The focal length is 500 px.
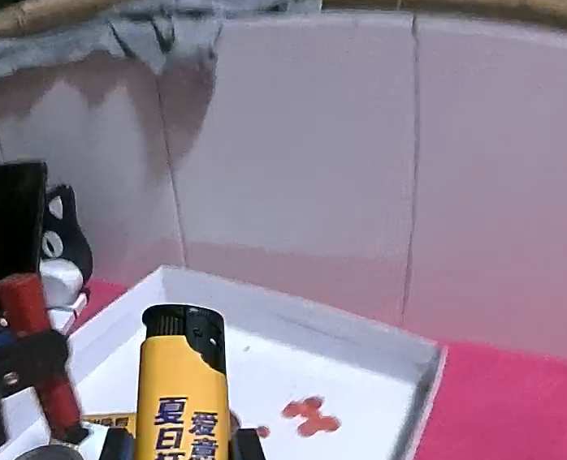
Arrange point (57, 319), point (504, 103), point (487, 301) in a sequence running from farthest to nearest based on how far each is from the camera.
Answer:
point (57, 319) > point (487, 301) > point (504, 103)

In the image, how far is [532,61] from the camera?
0.973 feet

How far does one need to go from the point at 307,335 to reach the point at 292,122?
161 mm

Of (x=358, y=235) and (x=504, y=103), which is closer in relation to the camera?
(x=504, y=103)

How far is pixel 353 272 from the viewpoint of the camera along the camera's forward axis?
404 mm

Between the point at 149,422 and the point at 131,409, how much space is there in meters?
0.247

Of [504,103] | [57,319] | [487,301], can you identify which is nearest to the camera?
[504,103]

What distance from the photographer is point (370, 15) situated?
321 millimetres

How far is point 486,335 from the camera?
1.273ft

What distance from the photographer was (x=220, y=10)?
34.6cm

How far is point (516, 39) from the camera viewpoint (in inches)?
11.59

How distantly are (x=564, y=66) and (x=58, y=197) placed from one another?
0.413 meters

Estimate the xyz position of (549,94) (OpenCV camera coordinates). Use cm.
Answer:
(18.6, -9.8, 30.2)

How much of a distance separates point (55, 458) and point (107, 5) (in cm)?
35.4

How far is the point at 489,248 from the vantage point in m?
0.360

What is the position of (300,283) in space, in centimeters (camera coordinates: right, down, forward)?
(1.5, 4.5, 42.2)

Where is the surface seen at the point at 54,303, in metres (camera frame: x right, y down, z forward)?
(-0.210, 0.065, 0.424)

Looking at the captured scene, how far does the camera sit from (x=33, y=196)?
1.285ft

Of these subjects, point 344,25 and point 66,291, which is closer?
point 344,25

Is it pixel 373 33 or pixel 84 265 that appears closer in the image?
pixel 373 33

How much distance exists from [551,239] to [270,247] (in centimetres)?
22.8

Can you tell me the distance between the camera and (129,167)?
419mm

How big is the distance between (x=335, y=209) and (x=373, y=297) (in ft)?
0.266
